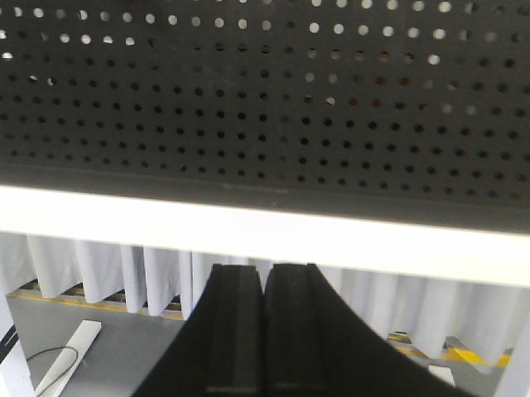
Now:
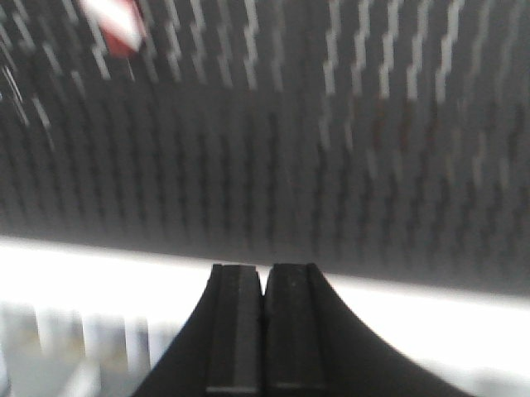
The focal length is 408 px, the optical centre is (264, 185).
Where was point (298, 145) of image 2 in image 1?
[288, 98]
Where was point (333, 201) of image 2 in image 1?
[319, 150]
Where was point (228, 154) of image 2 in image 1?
[224, 106]
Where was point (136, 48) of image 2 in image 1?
out of view
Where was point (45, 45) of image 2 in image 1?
out of view
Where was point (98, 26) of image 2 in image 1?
out of view
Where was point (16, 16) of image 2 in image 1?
out of view
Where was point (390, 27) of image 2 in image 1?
out of view
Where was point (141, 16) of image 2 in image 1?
out of view
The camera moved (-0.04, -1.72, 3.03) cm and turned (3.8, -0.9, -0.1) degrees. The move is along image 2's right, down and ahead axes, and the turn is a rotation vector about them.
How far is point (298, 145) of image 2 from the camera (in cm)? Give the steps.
Same point in image 1: (288, 98)
Lens distortion: small
Without the rotation = (288, 98) rotated by (-3.8, 0.9, 0.1) degrees = (294, 126)
Shift in y = 126 - 145 = -19 px
Pixels from centre = 126 - 185 = -59 px
Depth = (focal length × move down - pixels from centre × move ahead) / shift = (408 × (-1.72) - (-59) × 3.03) / (-19) = (-701.76 - (-178.77)) / (-19) = -522.99 / (-19) = 27.5 cm
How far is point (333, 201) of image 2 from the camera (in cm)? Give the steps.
Same point in image 1: (319, 150)
Lens distortion: small
Without the rotation = (319, 150) rotated by (-3.8, 0.9, 0.1) degrees = (325, 177)
Shift in y = 177 - 201 = -24 px
Pixels from centre = 177 - 185 = -8 px
Depth = (focal length × move down - pixels from centre × move ahead) / shift = (408 × (-1.72) - (-8) × 3.03) / (-24) = (-701.76 - (-24.24)) / (-24) = -677.52 / (-24) = 28.2 cm
